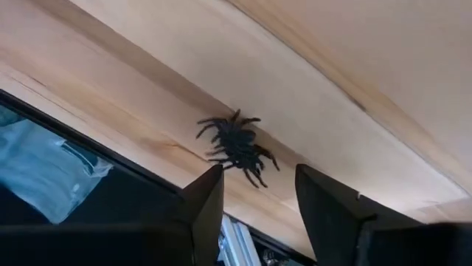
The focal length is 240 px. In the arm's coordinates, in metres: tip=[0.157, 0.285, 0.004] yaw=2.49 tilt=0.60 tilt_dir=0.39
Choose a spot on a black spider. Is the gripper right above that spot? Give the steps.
Black spider: pixel (236, 144)
Where the gripper would land: (268, 158)
Offset right in the image ≈ -0.016 m
Offset up in the image ≈ 0.006 m
Image right, in the arm's axes = (cos(yaw), sin(yaw)) = (cos(2.49), sin(2.49)) = (-0.795, 0.606)
Image up, in the arm's axes = (-sin(yaw), cos(yaw)) = (-0.606, -0.795)
Move = offset right × image right + offset up × image up = -0.016 × (-0.795, 0.606) + 0.006 × (-0.606, -0.795) = (0.009, -0.014) m
New position = tip + move = (0.157, 0.285) + (0.009, -0.014) = (0.166, 0.271) m
Distance to move = √(0.009² + (-0.014)²) = 0.017 m
Lined up (within 0.02 m)? 0.017 < 0.02, so yes
